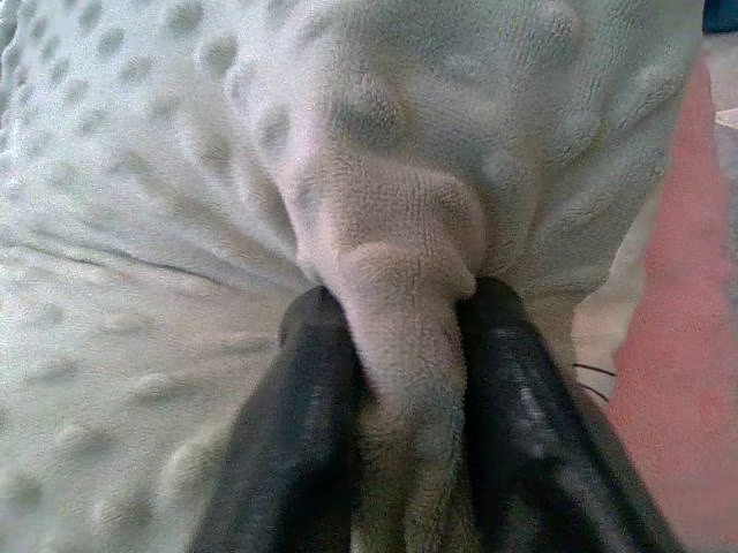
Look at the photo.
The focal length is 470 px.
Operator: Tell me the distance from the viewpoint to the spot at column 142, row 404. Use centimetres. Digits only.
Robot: 9.2
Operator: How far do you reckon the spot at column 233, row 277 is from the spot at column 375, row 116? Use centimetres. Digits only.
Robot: 5.7
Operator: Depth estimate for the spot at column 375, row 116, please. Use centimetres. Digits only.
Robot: 7.3
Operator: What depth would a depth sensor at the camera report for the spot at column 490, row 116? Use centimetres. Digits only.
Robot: 8.1
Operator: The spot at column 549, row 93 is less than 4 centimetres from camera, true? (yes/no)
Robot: no
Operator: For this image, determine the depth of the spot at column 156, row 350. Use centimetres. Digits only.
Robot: 10.2
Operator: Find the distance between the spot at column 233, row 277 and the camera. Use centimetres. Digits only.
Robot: 11.2
